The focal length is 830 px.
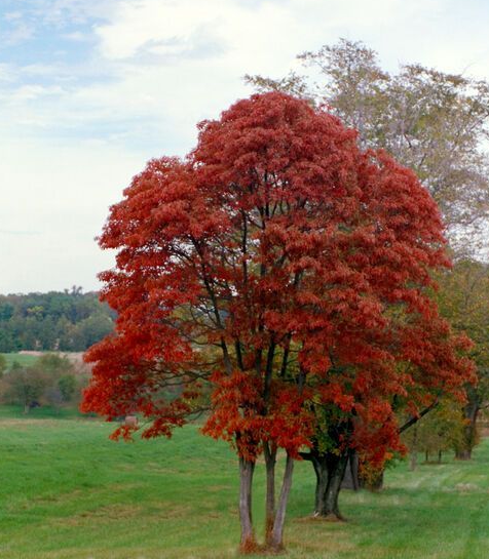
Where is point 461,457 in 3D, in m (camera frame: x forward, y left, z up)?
(77.96, -20.47, -16.84)

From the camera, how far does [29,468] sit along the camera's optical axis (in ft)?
144

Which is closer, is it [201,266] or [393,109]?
[201,266]

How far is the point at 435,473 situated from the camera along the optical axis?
59465mm

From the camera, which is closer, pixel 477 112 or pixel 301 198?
pixel 301 198

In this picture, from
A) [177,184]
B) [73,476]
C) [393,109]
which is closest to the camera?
[177,184]

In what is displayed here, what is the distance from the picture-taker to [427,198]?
21198 millimetres

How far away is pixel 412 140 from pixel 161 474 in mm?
26838

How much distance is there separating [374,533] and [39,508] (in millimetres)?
15148

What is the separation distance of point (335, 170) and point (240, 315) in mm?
4235

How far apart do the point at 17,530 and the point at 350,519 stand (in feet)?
39.1

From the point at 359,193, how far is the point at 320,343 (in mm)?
3843

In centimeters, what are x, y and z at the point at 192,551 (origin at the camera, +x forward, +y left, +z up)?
(2210, 138, -726)

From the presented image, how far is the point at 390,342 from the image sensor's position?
21935mm

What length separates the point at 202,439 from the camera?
69818mm

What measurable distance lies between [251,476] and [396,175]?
865cm

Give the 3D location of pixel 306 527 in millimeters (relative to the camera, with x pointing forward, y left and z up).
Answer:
(27782, -2085, -8338)

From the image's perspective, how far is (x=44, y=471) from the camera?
142ft

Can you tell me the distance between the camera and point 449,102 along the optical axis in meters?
36.6

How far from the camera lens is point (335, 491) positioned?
3021 cm

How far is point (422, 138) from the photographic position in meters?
35.7

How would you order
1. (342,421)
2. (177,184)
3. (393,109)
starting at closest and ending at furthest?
(177,184) → (342,421) → (393,109)
